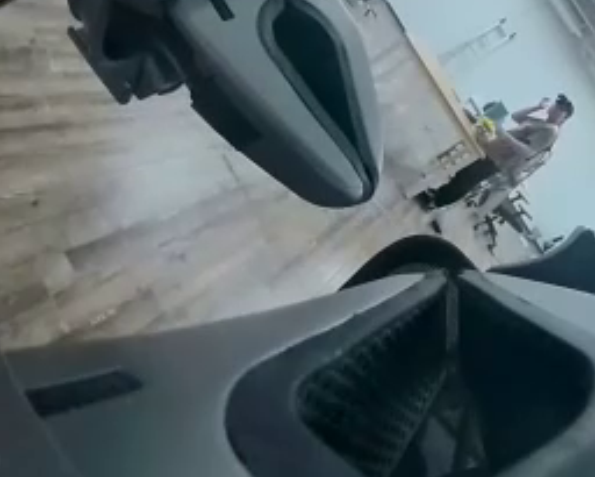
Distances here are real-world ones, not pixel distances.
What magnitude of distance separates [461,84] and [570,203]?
2866 millimetres

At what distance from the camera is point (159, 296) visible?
1.406 meters

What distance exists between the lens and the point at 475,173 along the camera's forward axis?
2.778 m

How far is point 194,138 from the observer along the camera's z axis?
173.2 cm

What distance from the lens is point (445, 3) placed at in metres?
4.433

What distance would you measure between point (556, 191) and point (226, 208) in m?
5.495

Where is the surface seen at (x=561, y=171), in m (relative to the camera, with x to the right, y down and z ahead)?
(4.233, -0.852, 4.676)

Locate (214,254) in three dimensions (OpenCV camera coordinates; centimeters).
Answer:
(-34.1, 7.2, 162.1)

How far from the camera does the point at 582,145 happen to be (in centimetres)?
435.6

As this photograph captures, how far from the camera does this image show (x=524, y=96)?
4.452 meters

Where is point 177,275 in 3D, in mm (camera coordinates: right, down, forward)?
(-452, 150, 1483)

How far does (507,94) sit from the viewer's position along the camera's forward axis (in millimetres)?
4555

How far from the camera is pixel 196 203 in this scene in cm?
163.5

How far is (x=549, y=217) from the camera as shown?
503.3 cm
